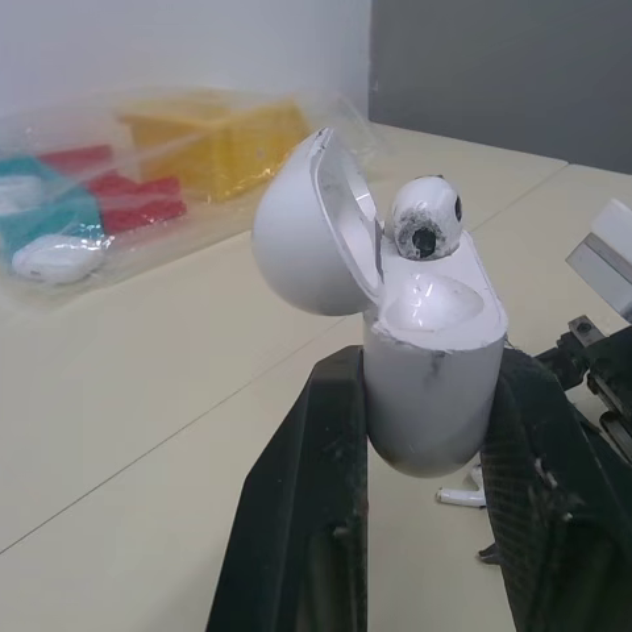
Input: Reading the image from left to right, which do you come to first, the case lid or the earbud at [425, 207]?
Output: the case lid
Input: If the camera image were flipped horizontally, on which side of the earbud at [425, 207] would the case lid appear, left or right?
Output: right
